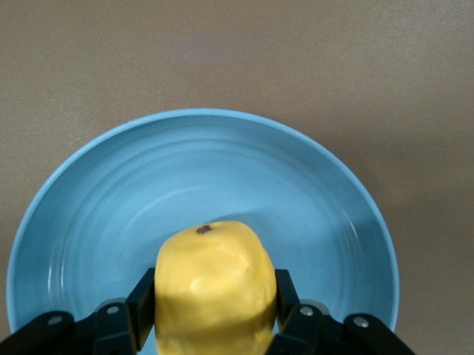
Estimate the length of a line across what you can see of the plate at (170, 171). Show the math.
True size: about 17.3 cm
Opposite edges: (22, 220), (382, 218)
Size in the image = sqrt((382 - 22)^2 + (220 - 218)^2) = 360 px
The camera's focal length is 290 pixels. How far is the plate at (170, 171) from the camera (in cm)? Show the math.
Distance = focal length * true size / size in the image = 290 * 17.3 / 360 = 13.9 cm
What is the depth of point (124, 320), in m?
0.108
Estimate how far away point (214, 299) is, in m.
0.121
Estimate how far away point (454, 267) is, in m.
0.169
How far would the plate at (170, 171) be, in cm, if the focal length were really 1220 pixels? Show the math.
Distance = focal length * true size / size in the image = 1220 * 17.3 / 360 = 58.6 cm
